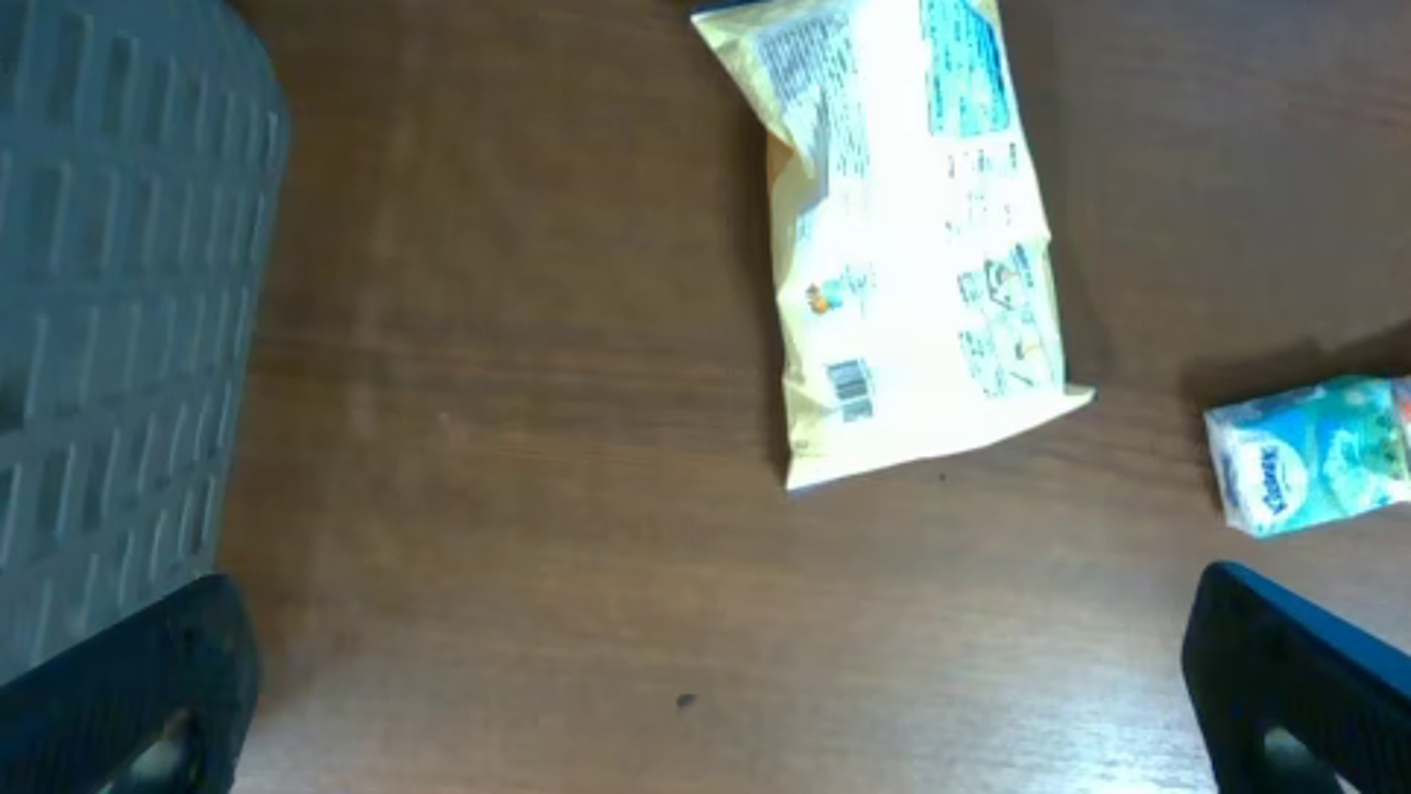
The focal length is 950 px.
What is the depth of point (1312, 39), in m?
0.43
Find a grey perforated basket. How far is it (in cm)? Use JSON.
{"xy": [39, 124], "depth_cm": 21.4}
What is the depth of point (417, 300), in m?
0.41
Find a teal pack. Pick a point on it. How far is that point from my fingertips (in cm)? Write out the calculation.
Where the fingertips would meet: at (722, 624), depth ≈ 9.5 cm
Teal pack: at (1307, 443), depth ≈ 39.7 cm
Forward = object depth - fingertip depth = 39.7 - 9.5 = 30.2 cm
Right of the fingertips ≈ 24.3 cm
Down from the fingertips ≈ 3.2 cm
Distance = sqrt(forward^2 + right^2 + down^2) = sqrt(30.2^2 + 24.3^2 + 3.2^2) = 38.9 cm
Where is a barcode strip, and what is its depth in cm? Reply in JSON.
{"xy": [847, 373], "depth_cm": 38.7}
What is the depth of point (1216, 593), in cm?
9.1
